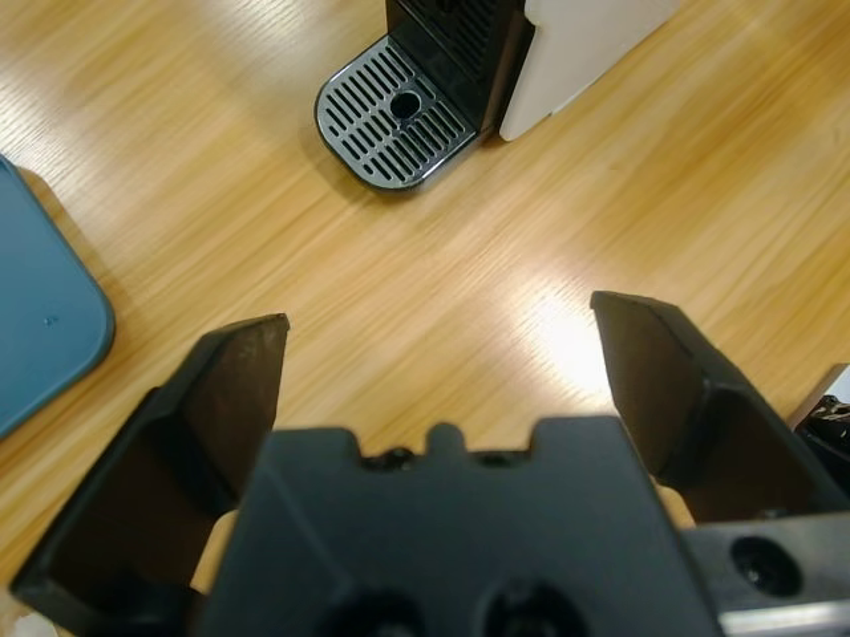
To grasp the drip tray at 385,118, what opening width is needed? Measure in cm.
8.4 centimeters.
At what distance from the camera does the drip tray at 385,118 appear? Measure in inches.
9.5 inches.
